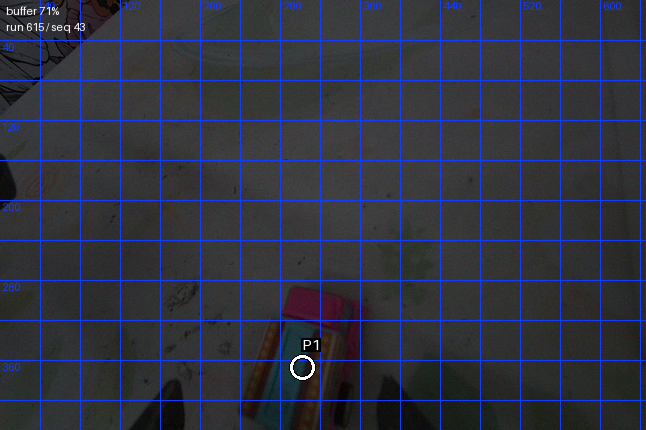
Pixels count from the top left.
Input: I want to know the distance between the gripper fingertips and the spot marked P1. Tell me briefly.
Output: The fingertips are 0.010 m from the spot marked P1.
